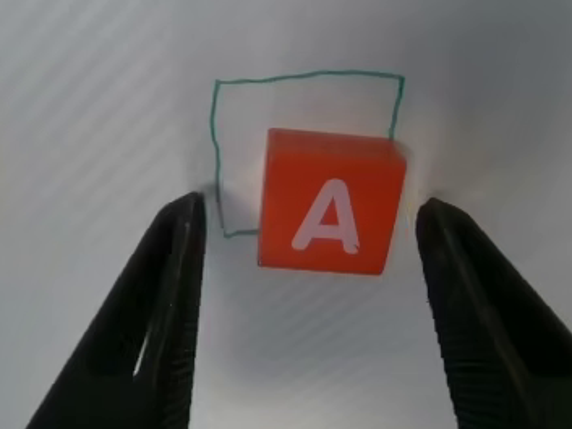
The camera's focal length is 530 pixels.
Q1. What's the depth to the table at (0, 347)? (in inches) No need to be exact.
A1. 6

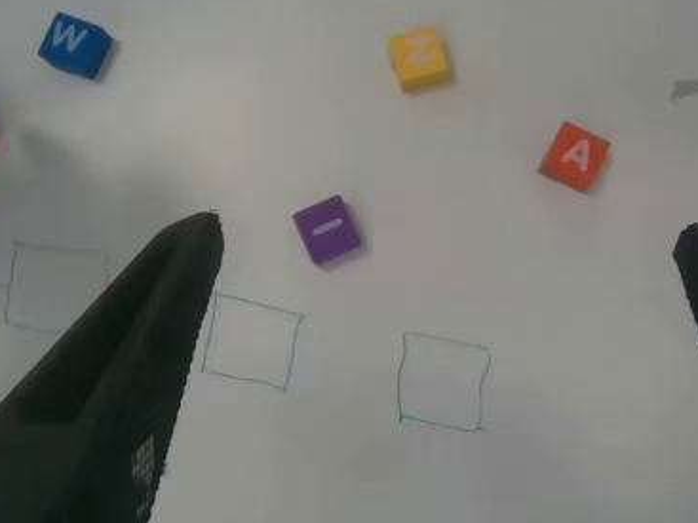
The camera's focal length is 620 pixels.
Q2. What's the depth to the yellow block at (417, 56)? (in inches) No need to be exact.
A2. 14

